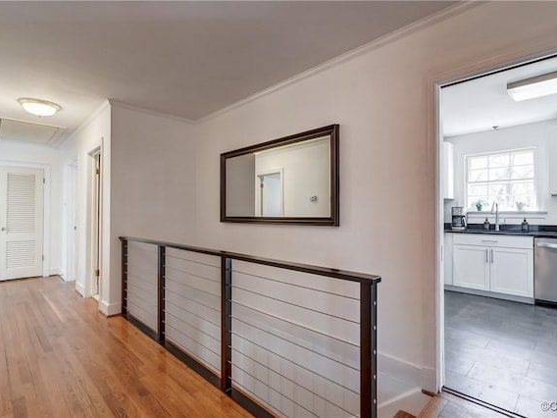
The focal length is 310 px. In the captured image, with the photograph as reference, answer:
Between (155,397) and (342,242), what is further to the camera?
(342,242)

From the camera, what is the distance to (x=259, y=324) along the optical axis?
3.37 meters

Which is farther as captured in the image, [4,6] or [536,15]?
[4,6]

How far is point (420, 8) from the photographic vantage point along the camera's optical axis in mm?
1867

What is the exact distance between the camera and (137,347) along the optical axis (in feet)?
8.79

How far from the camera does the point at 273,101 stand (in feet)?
10.6

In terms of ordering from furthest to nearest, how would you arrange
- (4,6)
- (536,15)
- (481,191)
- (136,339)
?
1. (481,191)
2. (136,339)
3. (4,6)
4. (536,15)

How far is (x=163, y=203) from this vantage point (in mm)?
3989

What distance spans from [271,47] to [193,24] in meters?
0.60

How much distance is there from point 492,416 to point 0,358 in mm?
3489

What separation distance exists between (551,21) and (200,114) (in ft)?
11.5

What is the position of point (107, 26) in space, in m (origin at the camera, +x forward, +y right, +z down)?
(2.12, -1.17, -1.24)

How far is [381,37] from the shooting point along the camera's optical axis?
2191 millimetres

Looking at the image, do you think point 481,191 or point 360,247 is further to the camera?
point 481,191

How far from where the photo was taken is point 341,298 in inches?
97.8

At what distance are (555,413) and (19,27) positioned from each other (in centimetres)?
419

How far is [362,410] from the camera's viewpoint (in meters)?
1.39

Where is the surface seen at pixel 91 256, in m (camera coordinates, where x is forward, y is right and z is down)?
(4.22, -2.53, 0.64)

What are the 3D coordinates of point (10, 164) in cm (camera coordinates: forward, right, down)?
(538, -459, -77)

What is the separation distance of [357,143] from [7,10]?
247 centimetres

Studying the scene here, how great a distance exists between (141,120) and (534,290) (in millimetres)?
5325

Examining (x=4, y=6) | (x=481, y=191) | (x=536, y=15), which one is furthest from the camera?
(x=481, y=191)

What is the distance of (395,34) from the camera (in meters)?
2.13
